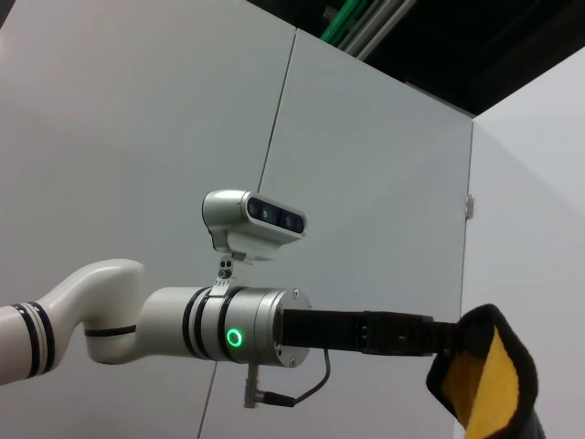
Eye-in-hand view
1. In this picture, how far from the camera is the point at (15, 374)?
456 mm
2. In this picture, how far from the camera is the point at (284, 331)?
458 mm
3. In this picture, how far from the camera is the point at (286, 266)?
833 mm
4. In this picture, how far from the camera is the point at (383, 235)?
939 mm
